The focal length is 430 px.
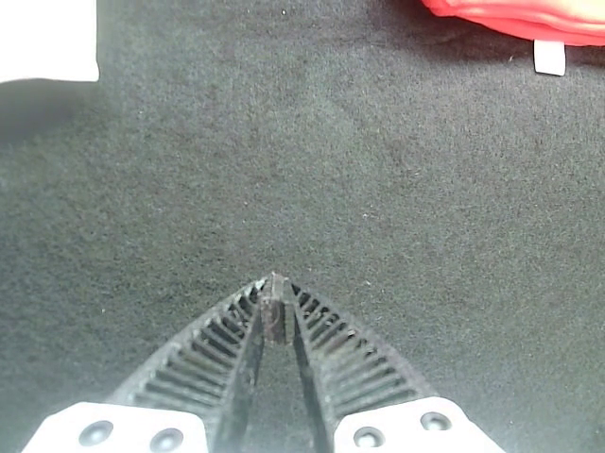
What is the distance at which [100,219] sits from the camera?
0.144 metres

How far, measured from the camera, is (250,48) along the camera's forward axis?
0.167 meters

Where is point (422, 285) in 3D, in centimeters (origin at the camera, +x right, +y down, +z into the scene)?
(4.7, 2.5, 16.4)

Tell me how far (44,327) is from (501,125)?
0.189 meters

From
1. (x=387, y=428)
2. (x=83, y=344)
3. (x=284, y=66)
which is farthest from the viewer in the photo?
(x=284, y=66)

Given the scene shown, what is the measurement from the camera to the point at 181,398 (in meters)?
0.083

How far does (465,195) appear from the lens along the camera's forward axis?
0.175 metres

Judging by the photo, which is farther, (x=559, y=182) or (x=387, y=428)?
(x=559, y=182)

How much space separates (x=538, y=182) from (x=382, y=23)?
0.311ft

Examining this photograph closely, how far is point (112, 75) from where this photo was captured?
0.154 m

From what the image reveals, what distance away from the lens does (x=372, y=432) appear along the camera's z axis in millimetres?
74

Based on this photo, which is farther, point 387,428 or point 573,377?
point 573,377

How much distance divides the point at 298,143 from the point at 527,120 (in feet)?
0.341

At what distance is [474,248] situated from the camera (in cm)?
17.2

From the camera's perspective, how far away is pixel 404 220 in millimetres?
167

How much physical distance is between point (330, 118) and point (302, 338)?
3.75 inches

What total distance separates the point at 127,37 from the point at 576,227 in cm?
19.5

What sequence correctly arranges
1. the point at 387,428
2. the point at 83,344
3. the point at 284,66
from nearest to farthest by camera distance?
the point at 387,428, the point at 83,344, the point at 284,66

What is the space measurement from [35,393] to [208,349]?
74mm

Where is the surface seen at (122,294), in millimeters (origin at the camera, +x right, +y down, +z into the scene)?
(-57, 25, 141)

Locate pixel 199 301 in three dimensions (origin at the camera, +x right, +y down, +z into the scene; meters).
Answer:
(-0.033, 0.028, 0.145)

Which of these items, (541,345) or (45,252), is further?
(541,345)

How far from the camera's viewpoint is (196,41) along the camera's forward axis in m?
0.163
